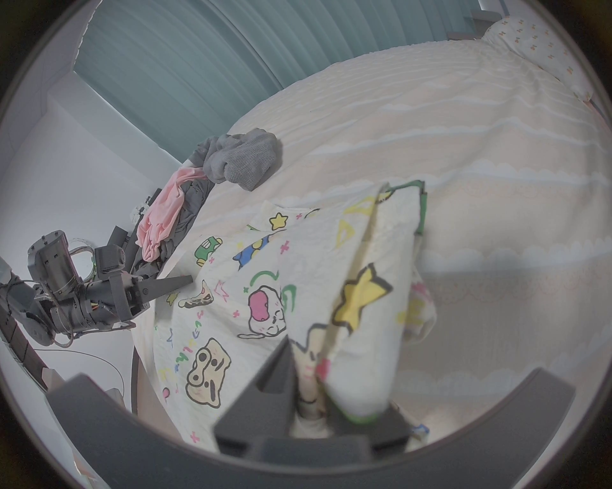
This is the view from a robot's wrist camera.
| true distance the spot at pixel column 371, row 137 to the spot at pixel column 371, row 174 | 6.9 cm. |
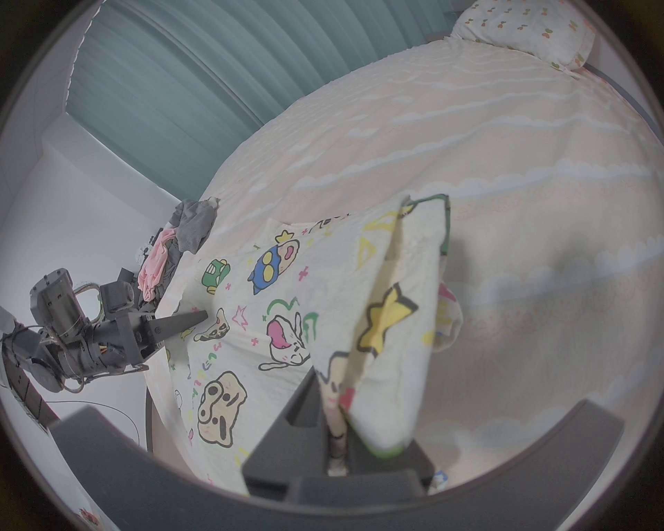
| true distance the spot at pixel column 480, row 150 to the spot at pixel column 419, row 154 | 5.7 cm. |
